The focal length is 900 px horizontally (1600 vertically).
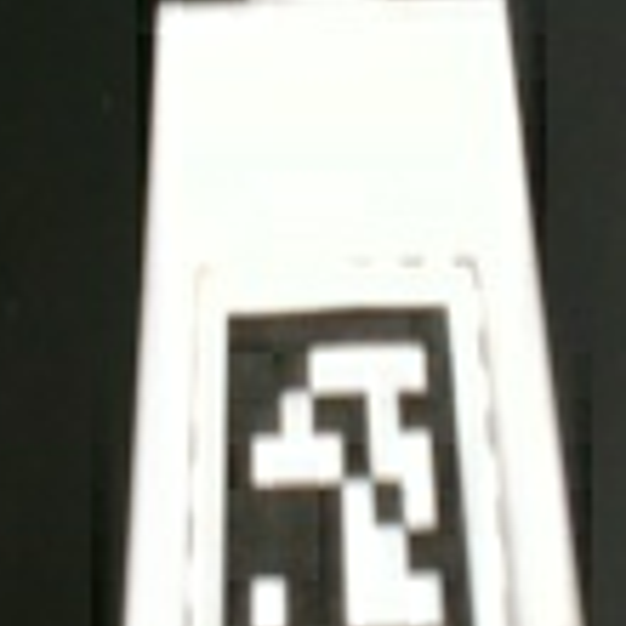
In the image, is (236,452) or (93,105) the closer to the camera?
(236,452)

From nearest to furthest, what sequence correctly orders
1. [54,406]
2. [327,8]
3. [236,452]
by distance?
[236,452], [327,8], [54,406]

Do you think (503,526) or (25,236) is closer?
(503,526)

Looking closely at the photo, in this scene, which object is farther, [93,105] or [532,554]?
[93,105]

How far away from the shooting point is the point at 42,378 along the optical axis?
121 millimetres

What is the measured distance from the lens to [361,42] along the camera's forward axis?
0.090 m

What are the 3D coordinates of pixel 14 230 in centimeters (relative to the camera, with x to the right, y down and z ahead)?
(-4.4, -0.7, 13.0)

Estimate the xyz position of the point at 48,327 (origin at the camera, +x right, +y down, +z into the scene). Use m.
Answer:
(-0.037, 0.001, 0.124)

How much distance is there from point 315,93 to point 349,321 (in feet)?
0.081

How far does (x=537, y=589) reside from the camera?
7.1 cm

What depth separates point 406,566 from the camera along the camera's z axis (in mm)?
72

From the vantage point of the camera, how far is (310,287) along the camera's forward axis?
0.213ft

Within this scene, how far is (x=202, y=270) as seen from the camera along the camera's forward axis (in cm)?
6.5

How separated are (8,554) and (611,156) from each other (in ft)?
0.291

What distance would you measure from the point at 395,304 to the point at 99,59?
0.088 metres

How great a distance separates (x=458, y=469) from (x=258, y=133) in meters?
0.023

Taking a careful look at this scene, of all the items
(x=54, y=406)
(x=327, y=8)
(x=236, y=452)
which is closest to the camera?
(x=236, y=452)

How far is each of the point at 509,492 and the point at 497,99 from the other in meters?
0.023

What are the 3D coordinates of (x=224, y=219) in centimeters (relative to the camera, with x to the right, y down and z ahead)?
(-0.7, -0.4, 6.7)

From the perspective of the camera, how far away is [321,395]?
2.46 inches

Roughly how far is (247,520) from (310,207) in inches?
0.61

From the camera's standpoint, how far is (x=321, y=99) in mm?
86

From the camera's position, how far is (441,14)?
9.2 centimetres
